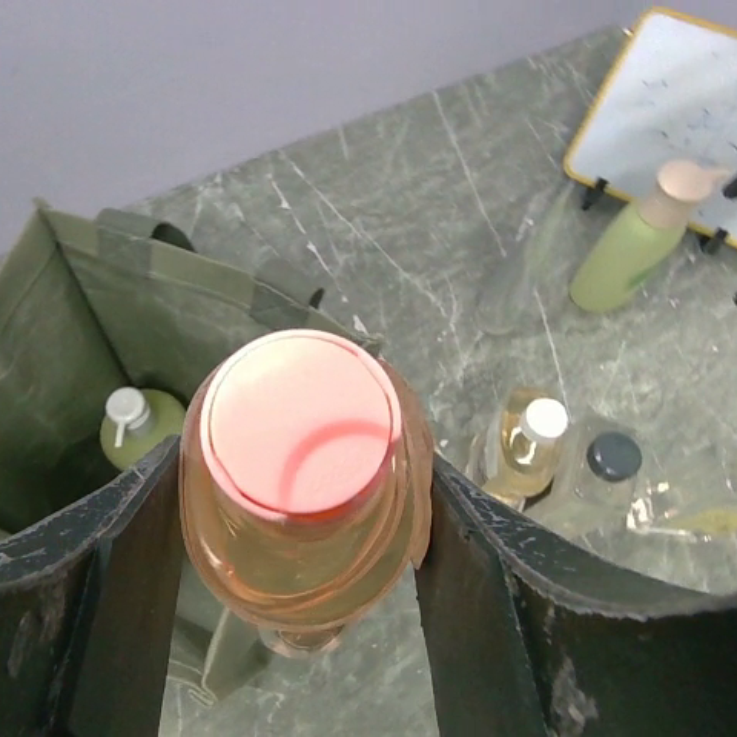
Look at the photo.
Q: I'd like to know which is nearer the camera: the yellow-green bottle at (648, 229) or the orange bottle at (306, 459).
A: orange bottle
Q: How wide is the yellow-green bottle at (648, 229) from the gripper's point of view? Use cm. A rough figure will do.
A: 6
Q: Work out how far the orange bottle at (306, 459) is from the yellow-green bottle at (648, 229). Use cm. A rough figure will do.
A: 58
